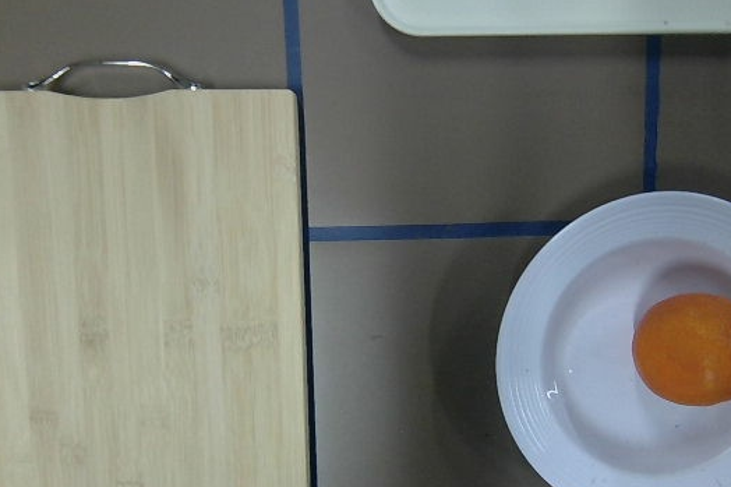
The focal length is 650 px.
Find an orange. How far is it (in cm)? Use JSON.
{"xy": [696, 342], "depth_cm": 39.0}
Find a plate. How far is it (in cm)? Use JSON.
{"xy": [617, 447], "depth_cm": 45.3}
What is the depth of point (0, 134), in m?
0.420
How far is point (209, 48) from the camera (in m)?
0.425
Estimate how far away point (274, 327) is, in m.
0.439
